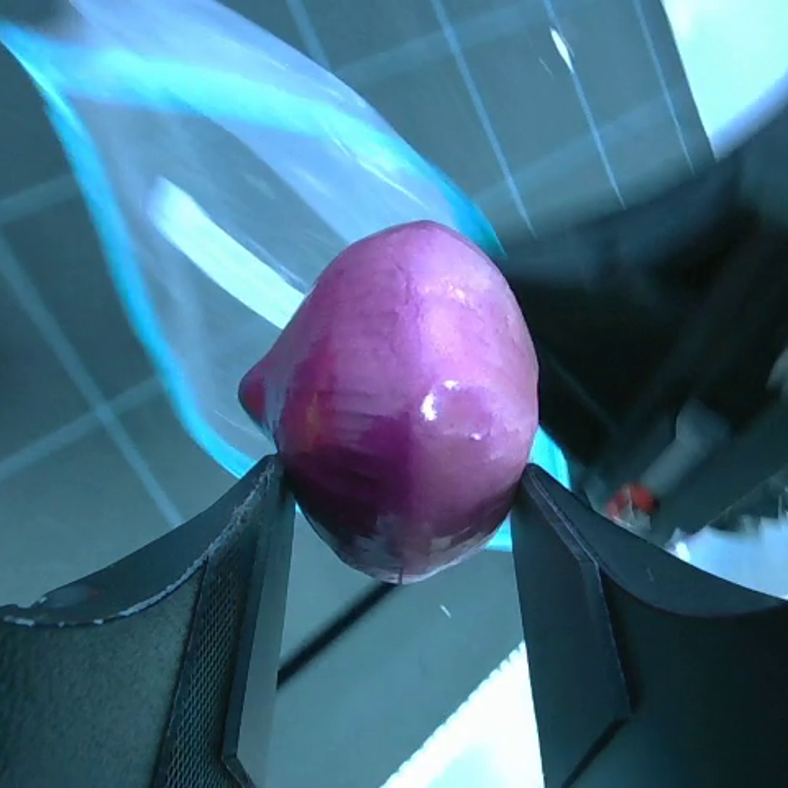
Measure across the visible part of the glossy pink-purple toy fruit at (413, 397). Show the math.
Physical size ≈ 5.3 cm
Opposite edges: (285, 471), (528, 332)
Apparent size = √((528 − 285)² + (471 − 332)²) = 280 px
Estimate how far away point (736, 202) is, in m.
0.105
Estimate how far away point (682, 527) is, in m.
0.152
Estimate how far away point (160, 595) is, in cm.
7.2
